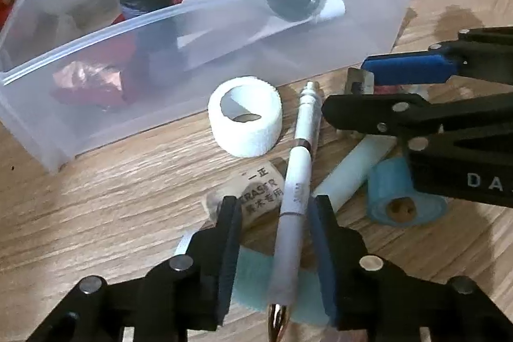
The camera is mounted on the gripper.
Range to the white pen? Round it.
10 cm
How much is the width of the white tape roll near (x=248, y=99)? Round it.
4 cm
